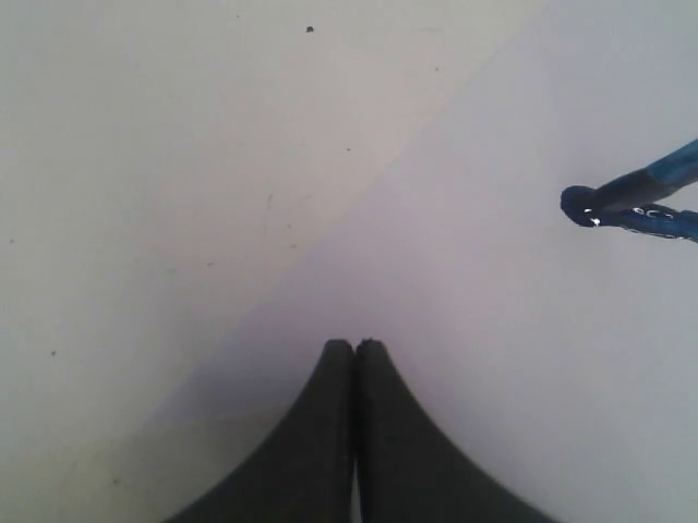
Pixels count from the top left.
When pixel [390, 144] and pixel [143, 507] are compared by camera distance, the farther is pixel [390, 144].
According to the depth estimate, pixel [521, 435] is 5.8 inches from the camera.
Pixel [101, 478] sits 4.3 inches from the camera.
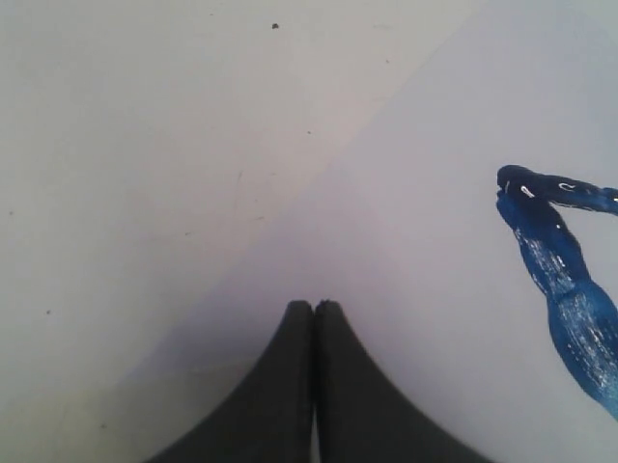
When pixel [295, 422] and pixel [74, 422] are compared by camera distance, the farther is pixel [74, 422].
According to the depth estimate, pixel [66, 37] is 6.1 inches from the camera.
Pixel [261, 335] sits 5.2 inches from the camera.
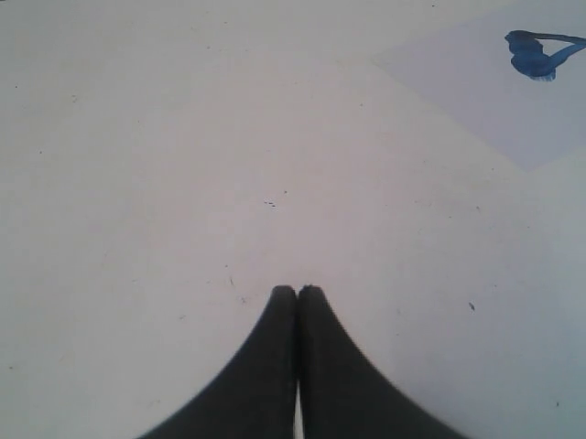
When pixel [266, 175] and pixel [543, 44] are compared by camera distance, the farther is pixel [543, 44].
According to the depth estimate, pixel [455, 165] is 12.9 inches from the camera.
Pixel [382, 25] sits 20.0 inches from the camera.
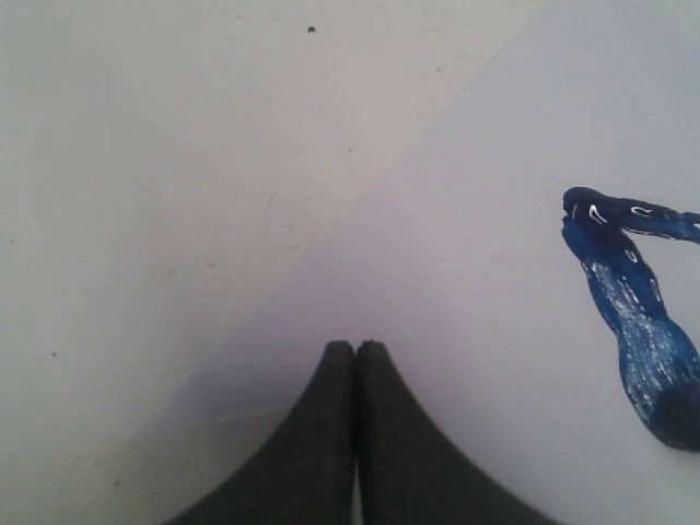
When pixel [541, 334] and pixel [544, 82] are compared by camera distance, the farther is pixel [544, 82].
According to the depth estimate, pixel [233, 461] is 4.7 inches from the camera.
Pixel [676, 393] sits 6.8 inches from the camera.
